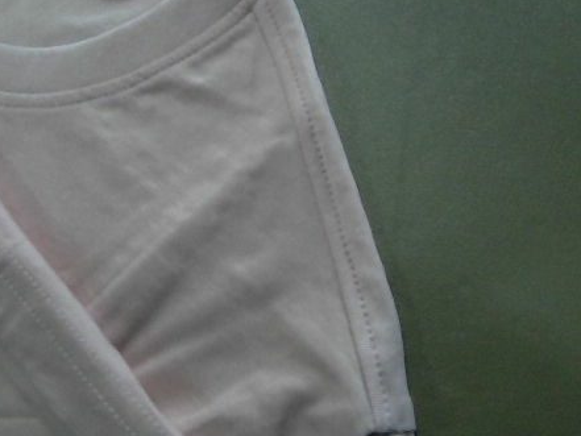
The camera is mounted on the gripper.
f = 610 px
Prompt: Estimate the distance that separates the spot at pixel (307, 13) and the spot at pixel (283, 221). I need it in cm. Reply in plain English.
Response: Best guess: 6.5 centimeters.

Prompt: Compute the depth of the spot at pixel (361, 53) in camera coordinates. I need it in cm. Reply in plain English.
Response: The camera is 18.1 centimeters from the spot at pixel (361, 53).

Prompt: Give me the range from the camera to the spot at pixel (166, 286). I need it in cm. Reply in plain English.
Response: Roughly 17.4 centimeters from the viewpoint.

Prompt: For this image, determine the depth of the spot at pixel (283, 221). I need it in cm. Reply in plain English.
Response: Roughly 17.3 centimeters from the viewpoint.

Prompt: How far back from the lens is the spot at pixel (571, 36) (cm)? Reply in plain English.
Response: Approximately 17.5 centimeters.

Prompt: please estimate depth for the spot at pixel (438, 245)
I need it in cm. Reply in plain English.
Response: It's about 16.7 centimeters away.

Prompt: How far away from the viewer does the spot at pixel (307, 13) sit (cm)? Reply in plain English.
Response: It's 18.6 centimeters away.

Prompt: please estimate depth for the spot at pixel (352, 116)
I need it in cm. Reply in plain English.
Response: Close to 17.8 centimeters.

